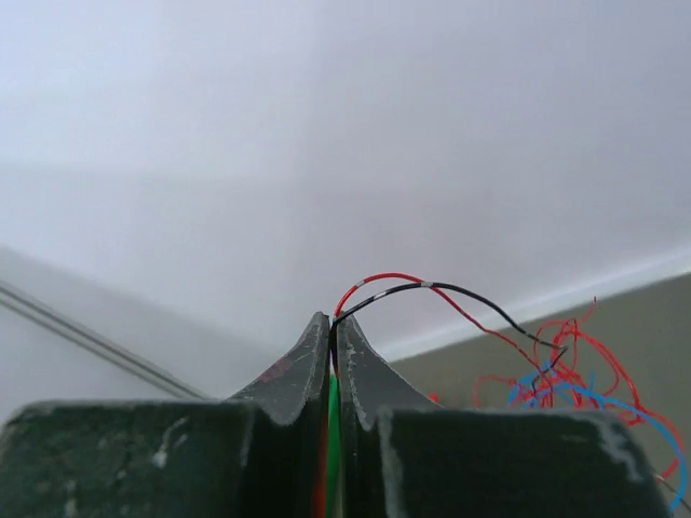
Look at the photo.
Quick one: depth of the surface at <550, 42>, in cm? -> 42.2
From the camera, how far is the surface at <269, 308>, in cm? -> 79.0
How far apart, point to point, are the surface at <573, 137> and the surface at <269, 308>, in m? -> 0.557
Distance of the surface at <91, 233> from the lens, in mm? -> 697
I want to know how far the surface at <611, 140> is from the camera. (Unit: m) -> 0.488
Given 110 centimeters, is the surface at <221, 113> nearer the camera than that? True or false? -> True.
